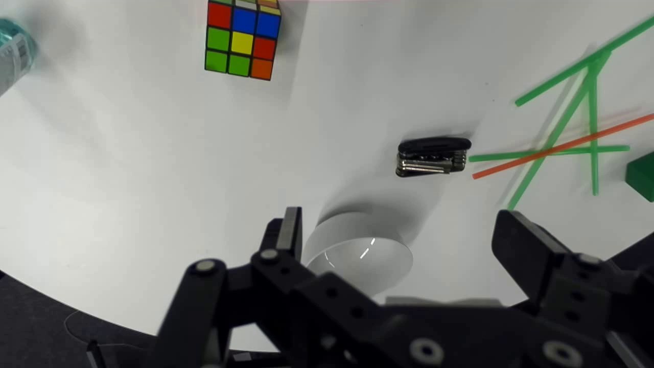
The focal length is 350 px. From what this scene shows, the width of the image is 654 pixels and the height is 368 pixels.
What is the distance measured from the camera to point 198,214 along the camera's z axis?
0.457 meters

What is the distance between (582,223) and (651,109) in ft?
0.774

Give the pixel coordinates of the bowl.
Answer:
(366, 250)

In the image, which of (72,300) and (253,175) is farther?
(72,300)

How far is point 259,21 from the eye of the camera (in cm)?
26.5

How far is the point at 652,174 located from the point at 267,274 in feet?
2.100

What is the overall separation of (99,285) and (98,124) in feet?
0.951

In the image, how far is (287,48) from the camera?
0.332m

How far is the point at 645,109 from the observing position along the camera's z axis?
0.464m

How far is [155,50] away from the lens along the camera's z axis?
31.3 cm

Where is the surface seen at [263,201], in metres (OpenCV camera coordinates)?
(-0.077, 0.024, 0.461)

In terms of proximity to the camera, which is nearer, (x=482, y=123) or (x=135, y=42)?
(x=135, y=42)

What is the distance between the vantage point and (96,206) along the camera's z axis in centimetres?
42.0

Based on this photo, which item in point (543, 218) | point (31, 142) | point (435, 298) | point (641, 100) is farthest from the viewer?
point (435, 298)

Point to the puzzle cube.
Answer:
[241,43]

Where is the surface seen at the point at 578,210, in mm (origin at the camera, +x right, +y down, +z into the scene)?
(437, 46, 597)

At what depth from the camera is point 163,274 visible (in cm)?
52.6

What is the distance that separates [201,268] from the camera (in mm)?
106

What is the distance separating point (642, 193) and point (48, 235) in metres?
0.836
